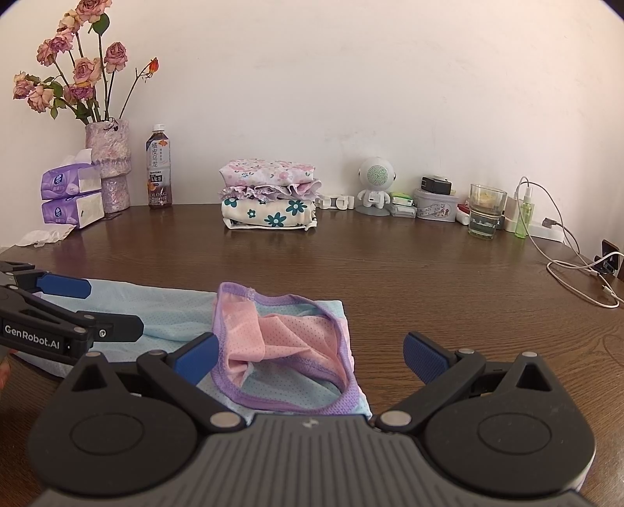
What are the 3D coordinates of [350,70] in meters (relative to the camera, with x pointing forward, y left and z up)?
(0.588, -0.093, 0.467)

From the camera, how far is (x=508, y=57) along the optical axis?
534 millimetres

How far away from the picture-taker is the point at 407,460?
0.043m

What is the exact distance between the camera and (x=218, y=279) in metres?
0.331

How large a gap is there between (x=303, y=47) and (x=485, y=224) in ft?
1.936

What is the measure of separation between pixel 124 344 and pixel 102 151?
59.8 cm

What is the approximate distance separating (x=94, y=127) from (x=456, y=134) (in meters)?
0.919

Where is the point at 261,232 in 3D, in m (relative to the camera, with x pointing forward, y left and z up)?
(0.495, 0.086, 0.054)

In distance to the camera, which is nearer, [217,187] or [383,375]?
[383,375]

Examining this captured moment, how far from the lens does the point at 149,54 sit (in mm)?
537

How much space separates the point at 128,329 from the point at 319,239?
13.68 inches

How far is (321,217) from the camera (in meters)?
0.611

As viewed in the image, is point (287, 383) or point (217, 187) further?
point (217, 187)

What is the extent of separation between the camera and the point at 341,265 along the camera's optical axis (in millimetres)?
382

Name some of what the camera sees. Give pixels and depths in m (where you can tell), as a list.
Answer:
- crumpled tissue [43,238]
- tin [435,204]: 0.643 m
- green spray bottle [525,214]: 0.568 m
- glass [486,210]
- tea bottle [158,168]: 0.610 m

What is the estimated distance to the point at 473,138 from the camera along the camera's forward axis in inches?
25.33

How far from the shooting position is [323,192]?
707 millimetres

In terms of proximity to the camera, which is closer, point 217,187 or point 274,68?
point 274,68
